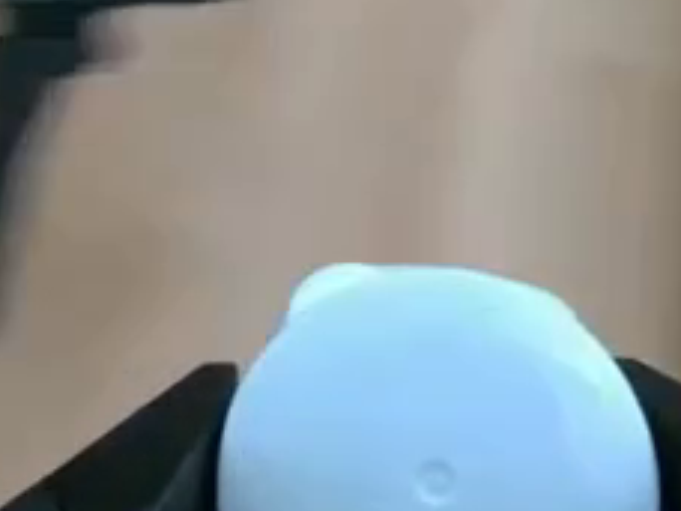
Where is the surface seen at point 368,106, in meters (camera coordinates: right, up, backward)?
(0.010, 0.055, -0.354)

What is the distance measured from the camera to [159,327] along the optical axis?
0.320 metres

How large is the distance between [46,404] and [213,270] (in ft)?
0.228

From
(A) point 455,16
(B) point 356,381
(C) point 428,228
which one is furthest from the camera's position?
(A) point 455,16

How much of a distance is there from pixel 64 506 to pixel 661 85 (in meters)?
0.352

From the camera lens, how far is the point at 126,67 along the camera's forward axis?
0.341m

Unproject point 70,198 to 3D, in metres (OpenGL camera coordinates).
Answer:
(-0.092, 0.019, -0.325)

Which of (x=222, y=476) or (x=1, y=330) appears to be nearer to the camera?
(x=222, y=476)

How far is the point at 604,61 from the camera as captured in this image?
0.377 m

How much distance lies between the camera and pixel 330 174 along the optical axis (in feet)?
1.131

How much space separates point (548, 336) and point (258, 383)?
0.026 m

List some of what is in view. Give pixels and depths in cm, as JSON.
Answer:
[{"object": "white cap", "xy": [437, 473], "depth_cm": 8.2}]

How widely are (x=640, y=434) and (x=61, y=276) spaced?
0.261 m

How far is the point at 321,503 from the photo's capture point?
8.3 centimetres

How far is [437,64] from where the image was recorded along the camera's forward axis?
0.364 metres

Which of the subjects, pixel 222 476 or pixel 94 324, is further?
pixel 94 324

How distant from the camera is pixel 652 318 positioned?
35.3cm

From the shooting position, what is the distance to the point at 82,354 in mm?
314
